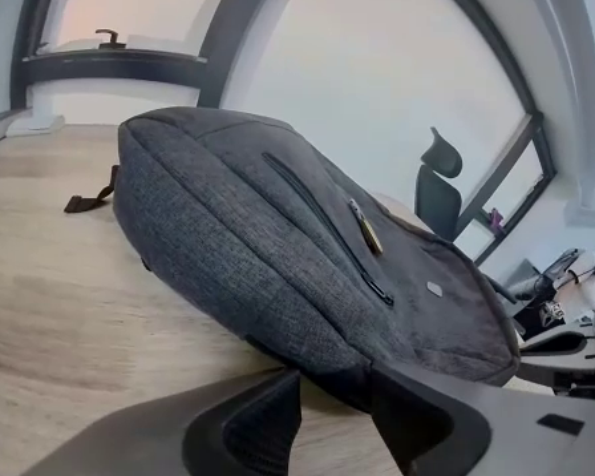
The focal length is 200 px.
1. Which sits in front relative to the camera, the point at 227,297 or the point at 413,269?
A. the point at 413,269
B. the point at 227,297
B
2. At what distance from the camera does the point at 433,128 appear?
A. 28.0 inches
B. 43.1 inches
A
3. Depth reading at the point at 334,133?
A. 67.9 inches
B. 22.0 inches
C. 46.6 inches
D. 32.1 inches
D
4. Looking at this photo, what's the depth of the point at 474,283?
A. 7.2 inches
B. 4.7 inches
A
